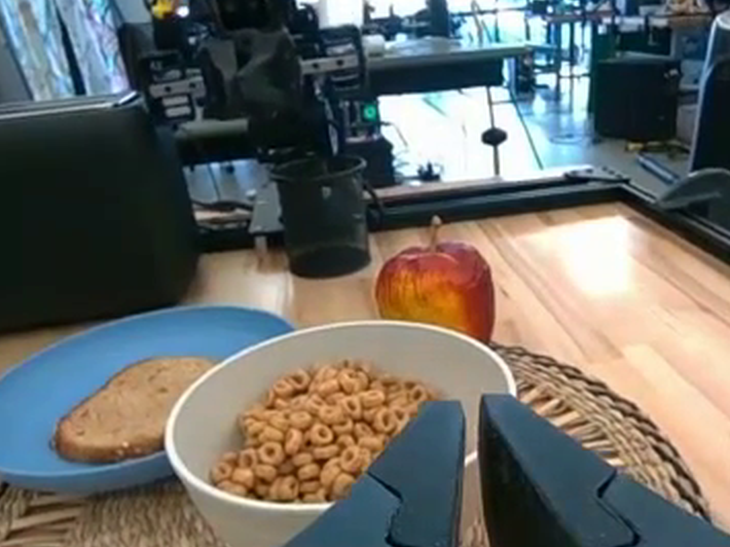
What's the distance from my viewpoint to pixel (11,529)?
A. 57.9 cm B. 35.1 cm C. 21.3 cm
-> B
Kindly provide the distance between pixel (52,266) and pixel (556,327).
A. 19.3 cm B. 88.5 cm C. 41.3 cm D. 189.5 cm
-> C
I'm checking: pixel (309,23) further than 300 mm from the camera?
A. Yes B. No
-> A
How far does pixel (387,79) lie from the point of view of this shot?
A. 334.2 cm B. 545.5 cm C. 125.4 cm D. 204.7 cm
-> C
